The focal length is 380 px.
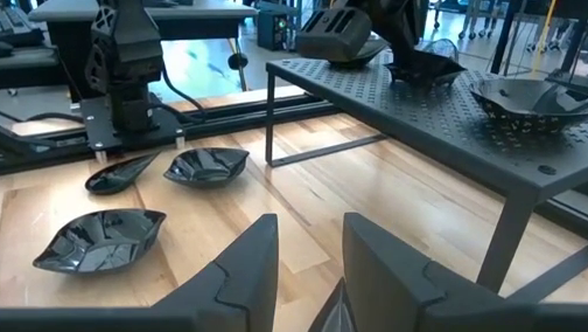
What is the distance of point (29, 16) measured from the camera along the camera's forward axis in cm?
70.8

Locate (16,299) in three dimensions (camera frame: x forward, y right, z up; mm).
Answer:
(288, -219, -105)

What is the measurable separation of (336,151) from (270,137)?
115 millimetres

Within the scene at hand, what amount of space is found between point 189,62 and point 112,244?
379.0 cm

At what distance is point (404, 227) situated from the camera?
403 mm

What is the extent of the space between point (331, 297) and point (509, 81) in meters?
0.217

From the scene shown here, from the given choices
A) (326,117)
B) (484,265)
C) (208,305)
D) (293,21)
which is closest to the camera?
(208,305)

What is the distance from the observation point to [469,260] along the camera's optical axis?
0.362 meters

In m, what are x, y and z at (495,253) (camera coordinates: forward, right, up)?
(0.247, 0.128, -0.056)

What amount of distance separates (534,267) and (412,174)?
18.0 cm

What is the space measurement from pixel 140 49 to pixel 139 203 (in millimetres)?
195

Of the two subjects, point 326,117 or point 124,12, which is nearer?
point 124,12

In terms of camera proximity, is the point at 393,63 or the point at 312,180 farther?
the point at 312,180

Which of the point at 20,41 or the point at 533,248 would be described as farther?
the point at 20,41

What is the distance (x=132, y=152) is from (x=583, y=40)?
2.889 m

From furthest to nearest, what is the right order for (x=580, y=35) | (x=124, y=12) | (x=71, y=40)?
(x=580, y=35), (x=71, y=40), (x=124, y=12)

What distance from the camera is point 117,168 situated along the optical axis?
0.448m

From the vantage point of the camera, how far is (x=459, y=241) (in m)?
0.386

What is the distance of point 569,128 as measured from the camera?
0.283m

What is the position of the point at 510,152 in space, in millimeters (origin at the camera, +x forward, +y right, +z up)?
(250, 140, 9)

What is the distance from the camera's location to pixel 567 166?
9.32 inches

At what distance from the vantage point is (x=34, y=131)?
554 mm

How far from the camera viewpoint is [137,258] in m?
0.317
